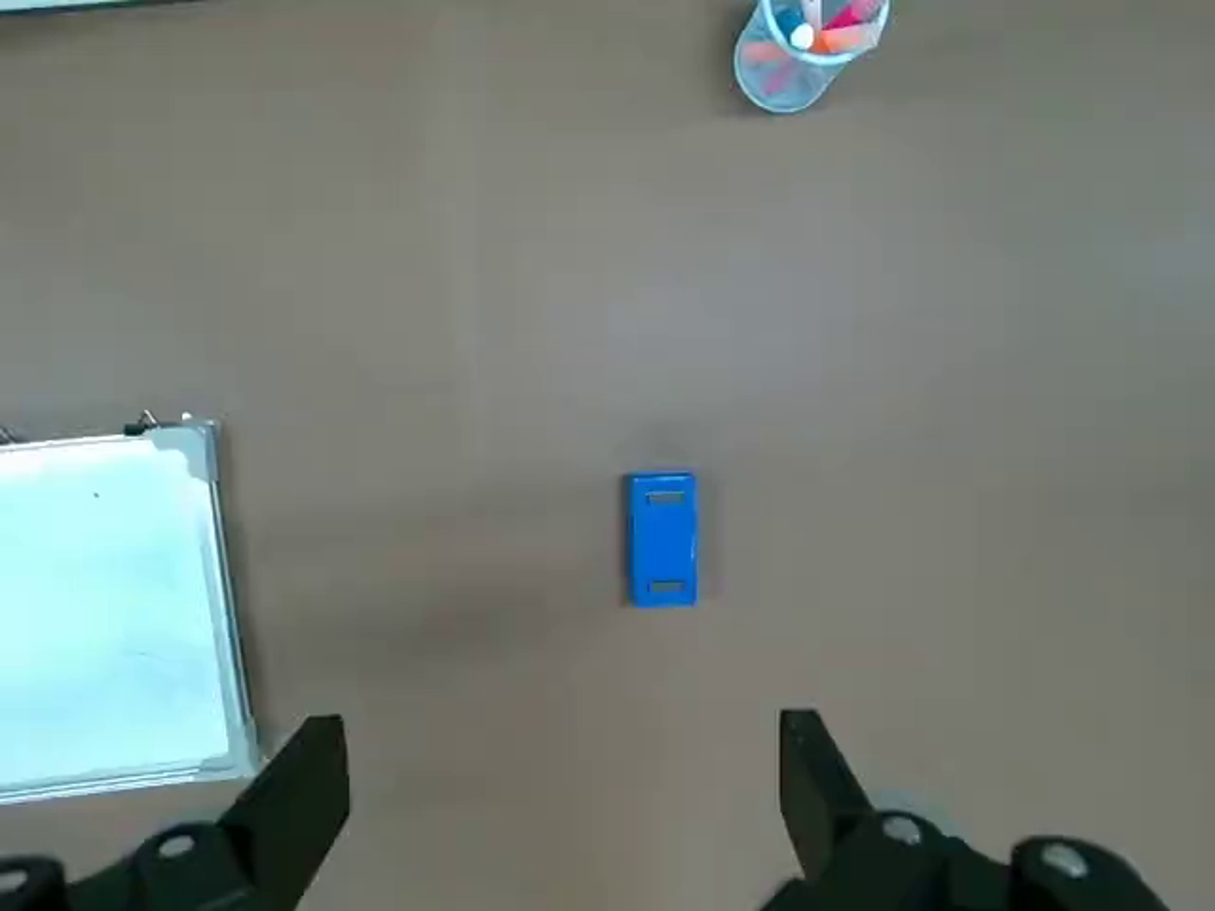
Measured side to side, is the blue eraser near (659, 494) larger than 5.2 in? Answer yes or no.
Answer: No
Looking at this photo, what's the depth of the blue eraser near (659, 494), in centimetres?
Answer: ~59.1 cm
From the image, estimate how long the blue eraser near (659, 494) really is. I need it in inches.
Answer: ~4.4 in
